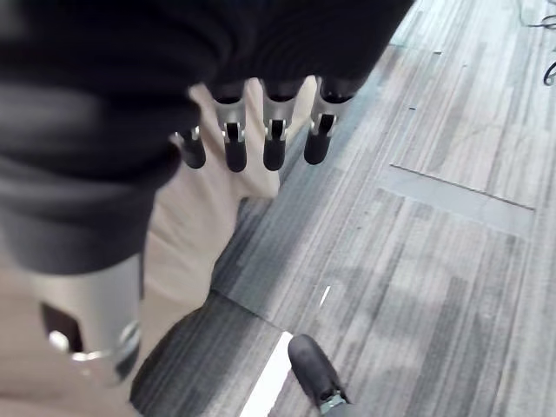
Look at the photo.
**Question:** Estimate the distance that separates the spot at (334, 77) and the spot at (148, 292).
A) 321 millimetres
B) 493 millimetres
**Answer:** A) 321 millimetres

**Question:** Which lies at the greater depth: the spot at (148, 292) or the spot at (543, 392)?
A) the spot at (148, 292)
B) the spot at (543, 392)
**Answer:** B) the spot at (543, 392)

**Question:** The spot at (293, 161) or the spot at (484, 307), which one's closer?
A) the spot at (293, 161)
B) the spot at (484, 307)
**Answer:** B) the spot at (484, 307)

